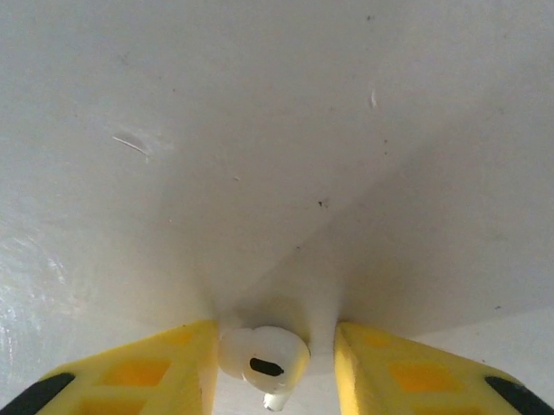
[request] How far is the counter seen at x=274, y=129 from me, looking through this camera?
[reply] Close to 6.4 cm.
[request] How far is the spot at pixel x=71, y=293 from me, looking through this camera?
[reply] Close to 9.1 cm.
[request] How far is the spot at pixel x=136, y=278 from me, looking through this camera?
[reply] Close to 8.6 cm.
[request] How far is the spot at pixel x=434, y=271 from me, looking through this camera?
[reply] Close to 7.8 cm.
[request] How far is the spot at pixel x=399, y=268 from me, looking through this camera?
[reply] Close to 7.8 cm.
